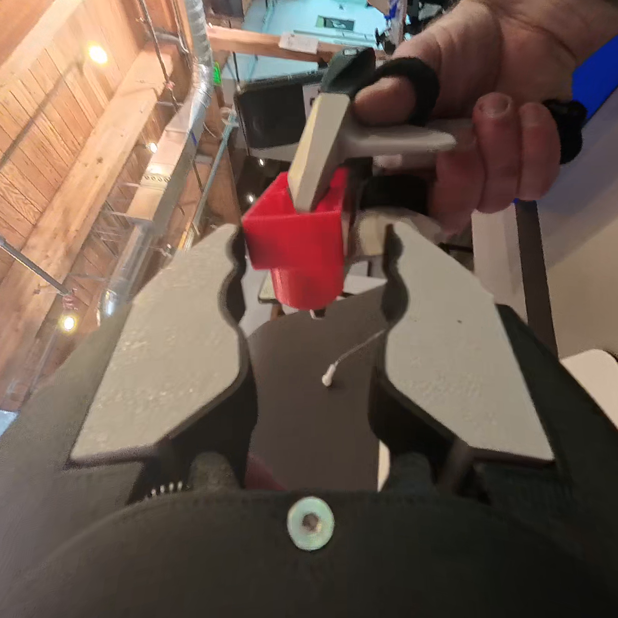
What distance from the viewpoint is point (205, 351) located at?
3.17 inches

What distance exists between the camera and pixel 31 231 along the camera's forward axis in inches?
123.38

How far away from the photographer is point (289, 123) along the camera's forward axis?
9.78 inches

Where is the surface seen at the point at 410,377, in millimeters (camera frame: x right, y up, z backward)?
(19, -12, -75)

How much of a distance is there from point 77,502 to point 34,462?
11 millimetres

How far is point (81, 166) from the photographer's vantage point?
133.11 inches

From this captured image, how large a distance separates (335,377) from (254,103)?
10.74 inches

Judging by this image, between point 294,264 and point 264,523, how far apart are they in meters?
0.09

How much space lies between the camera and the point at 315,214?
11.9 cm

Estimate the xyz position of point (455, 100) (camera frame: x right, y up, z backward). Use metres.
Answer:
(0.076, 0.109, -0.183)

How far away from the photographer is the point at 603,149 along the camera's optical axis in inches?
13.51

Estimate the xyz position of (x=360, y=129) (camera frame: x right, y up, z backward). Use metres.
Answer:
(0.022, 0.078, -0.153)

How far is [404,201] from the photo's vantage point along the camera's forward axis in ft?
0.66

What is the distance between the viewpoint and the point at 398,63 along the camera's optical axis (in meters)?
0.15

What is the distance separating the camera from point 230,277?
99mm
